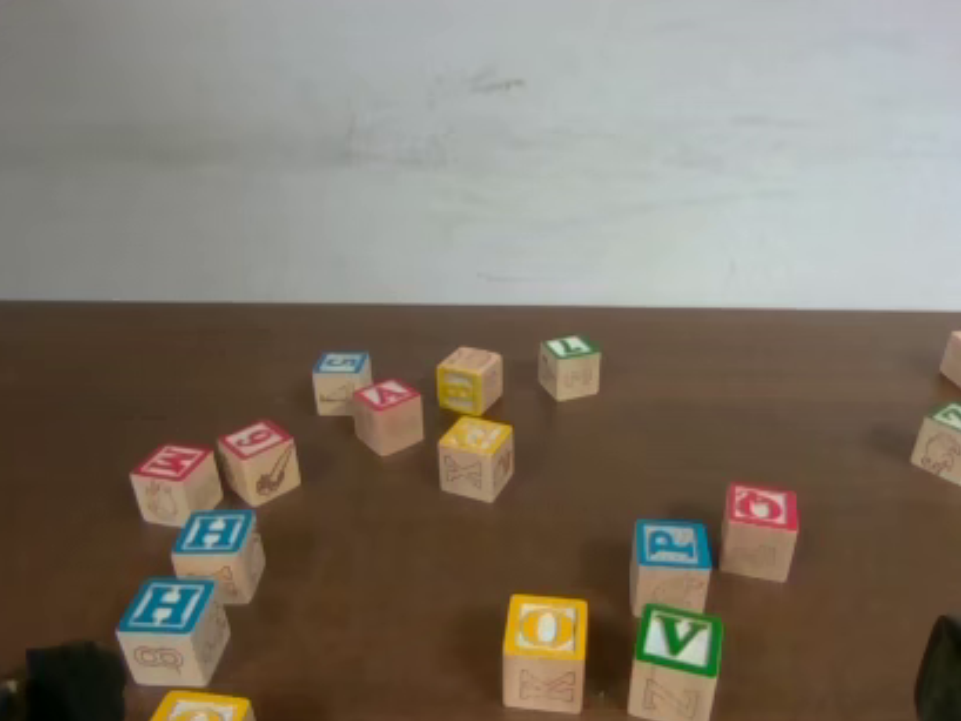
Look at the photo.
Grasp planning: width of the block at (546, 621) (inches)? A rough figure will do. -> 1 in
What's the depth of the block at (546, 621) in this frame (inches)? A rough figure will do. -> 11 in
